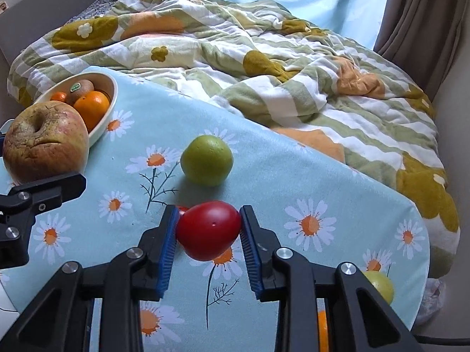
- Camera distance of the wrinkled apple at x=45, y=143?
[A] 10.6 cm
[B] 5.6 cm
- A
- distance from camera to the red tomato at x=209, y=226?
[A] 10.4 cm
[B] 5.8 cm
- A
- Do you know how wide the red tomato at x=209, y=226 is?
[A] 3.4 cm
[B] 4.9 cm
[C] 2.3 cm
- A
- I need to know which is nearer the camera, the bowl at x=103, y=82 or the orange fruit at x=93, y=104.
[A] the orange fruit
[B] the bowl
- A
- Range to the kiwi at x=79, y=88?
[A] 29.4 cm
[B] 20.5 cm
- A
